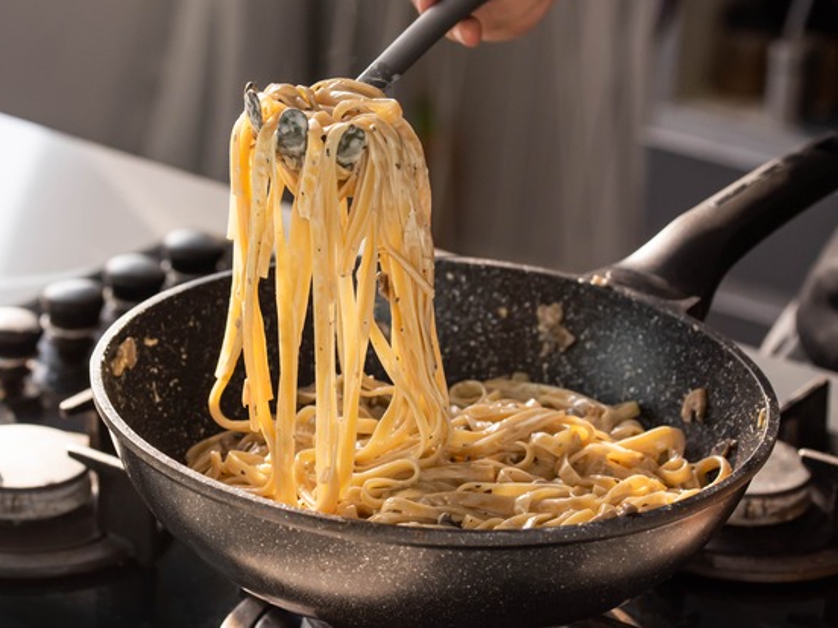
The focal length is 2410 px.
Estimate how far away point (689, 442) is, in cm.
116.8
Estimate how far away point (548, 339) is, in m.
1.224
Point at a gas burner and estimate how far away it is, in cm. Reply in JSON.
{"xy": [0, 498], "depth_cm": 115.6}
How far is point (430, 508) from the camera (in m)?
1.074
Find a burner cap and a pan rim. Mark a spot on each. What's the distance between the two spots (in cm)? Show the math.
Burner cap: pixel (18, 474), depth ≈ 116.6 cm
Pan rim: pixel (436, 533), depth ≈ 94.4 cm
Difference across the image ≈ 18.5 cm
Depth difference = 116.6 - 94.4 = 22.2 cm
Distance = √(difference across the image² + depth difference²) = √(18.5² + 22.2²) = 28.9 cm
